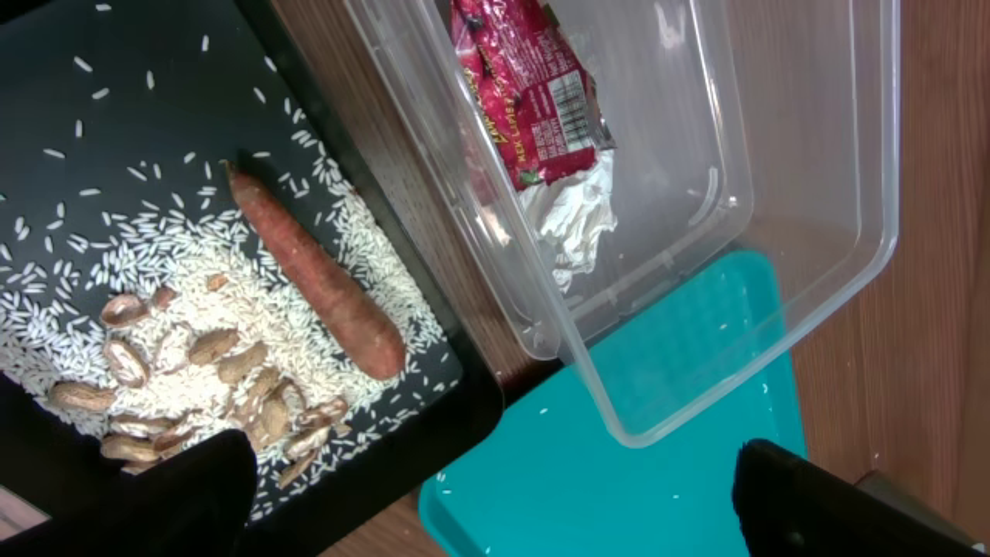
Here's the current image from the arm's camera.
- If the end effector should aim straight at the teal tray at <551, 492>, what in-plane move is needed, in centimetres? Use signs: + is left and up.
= -4.1, -23.6
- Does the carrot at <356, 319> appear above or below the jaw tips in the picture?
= Above
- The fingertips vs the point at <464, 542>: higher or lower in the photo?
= Higher
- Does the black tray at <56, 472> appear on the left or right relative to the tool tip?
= left
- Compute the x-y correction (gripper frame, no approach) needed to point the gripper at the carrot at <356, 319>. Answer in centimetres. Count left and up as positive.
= 6.8, -5.2
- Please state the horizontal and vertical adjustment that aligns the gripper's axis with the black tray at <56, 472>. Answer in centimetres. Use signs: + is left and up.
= 20.0, -10.6
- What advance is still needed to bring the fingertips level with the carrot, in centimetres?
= 14.0
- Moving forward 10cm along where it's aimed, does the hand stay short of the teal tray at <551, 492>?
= Yes
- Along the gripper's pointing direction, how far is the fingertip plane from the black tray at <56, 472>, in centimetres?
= 9.4
